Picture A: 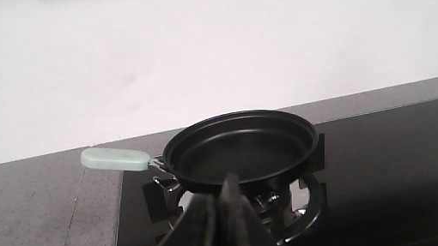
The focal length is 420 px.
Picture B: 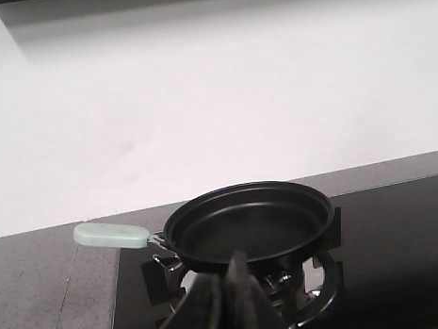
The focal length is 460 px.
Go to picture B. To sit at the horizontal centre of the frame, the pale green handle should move right.
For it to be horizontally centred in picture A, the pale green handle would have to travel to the right.
